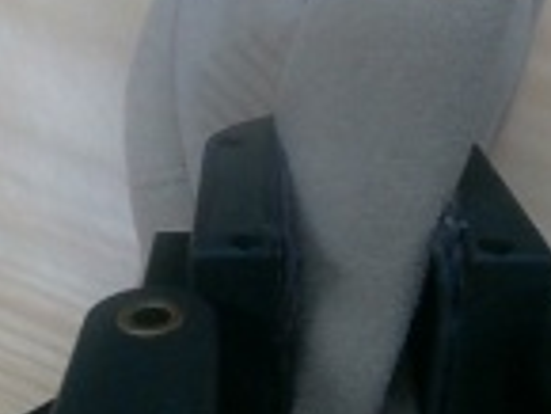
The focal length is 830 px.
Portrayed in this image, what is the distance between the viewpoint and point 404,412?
8.2 centimetres

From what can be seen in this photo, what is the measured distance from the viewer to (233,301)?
7.1cm

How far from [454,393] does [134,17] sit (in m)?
0.120

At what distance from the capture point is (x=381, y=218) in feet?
0.250

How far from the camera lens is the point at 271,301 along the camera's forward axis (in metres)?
0.070

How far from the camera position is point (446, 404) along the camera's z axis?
0.076 m

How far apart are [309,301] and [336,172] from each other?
13mm

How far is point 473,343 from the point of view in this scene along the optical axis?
72mm

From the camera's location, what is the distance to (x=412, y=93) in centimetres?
7.2

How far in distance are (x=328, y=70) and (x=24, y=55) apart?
107 mm

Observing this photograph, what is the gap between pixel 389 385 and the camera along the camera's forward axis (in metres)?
0.081

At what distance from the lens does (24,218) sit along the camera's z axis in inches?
5.86

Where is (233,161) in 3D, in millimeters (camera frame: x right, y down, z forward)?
(-4, -5, 83)

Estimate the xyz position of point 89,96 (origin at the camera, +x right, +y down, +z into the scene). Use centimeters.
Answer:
(-3.7, -2.2, 16.1)

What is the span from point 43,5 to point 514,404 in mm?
134

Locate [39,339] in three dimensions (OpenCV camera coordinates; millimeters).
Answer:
(-39, 22, 139)
